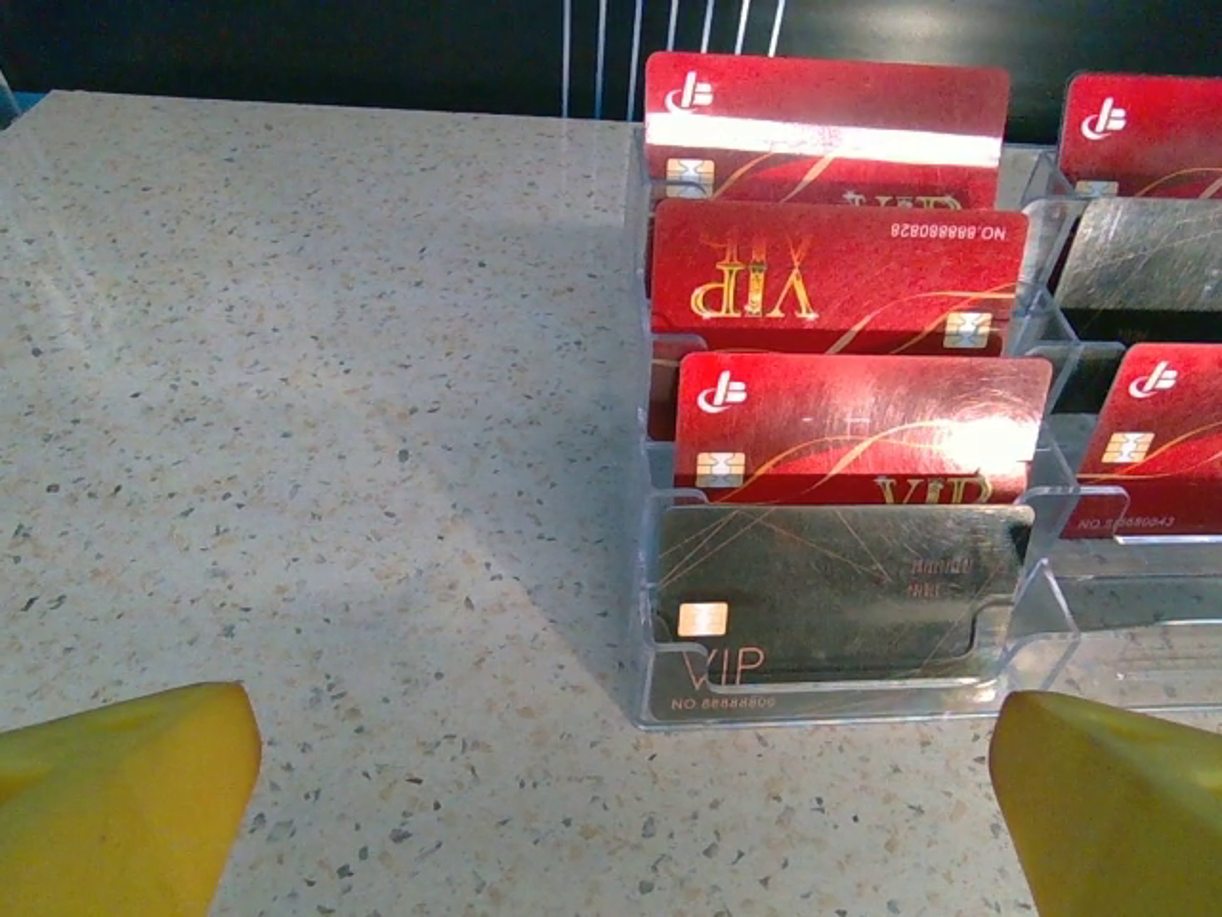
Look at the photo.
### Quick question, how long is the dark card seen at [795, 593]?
Approx. 0.082 metres

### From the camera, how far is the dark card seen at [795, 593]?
Approx. 0.168 metres

